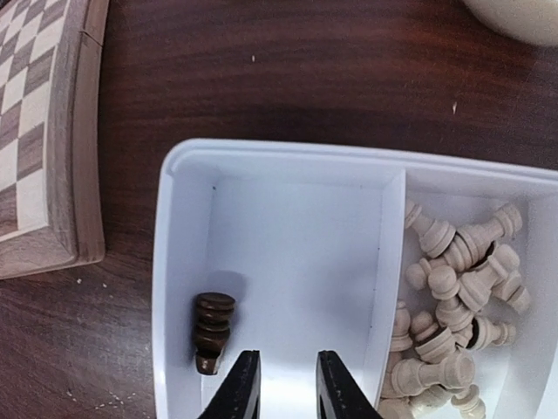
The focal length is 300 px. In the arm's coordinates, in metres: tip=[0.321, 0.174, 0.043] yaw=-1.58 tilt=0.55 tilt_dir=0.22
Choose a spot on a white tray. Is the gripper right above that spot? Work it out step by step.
White tray: at (285, 227)
Where the gripper would land: (298, 338)
Gap right in the image ~ -0.003 m
Gap up in the image ~ 0.050 m
Image right, in the arm's axes = (cos(yaw), sin(yaw)) = (cos(-1.58), sin(-1.58)) = (-0.009, -1.000)
Image up, in the arm's axes = (-sin(yaw), cos(yaw)) = (1.000, -0.009)
Move = gap right * image right + gap up * image up = -0.003 * (-0.009, -1.000) + 0.050 * (1.000, -0.009) = (0.050, 0.003) m
Goal = tip + move = (0.321, 0.174) + (0.050, 0.003) = (0.371, 0.177) m
Length of the move = sqrt(0.050**2 + 0.003**2) = 0.050 m
Lined up (within 0.02 m)? 0.050 >= 0.02, so no
